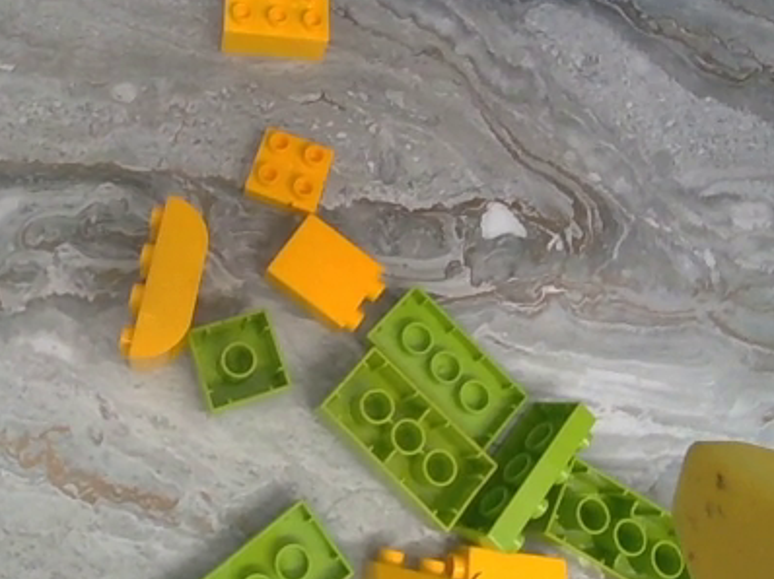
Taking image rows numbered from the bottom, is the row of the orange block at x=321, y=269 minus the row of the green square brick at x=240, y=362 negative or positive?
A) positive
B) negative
A)
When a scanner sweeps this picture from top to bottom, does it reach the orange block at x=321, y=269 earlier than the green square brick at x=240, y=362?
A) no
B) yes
B)
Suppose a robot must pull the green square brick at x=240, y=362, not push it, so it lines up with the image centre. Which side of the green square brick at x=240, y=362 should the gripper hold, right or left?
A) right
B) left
A)
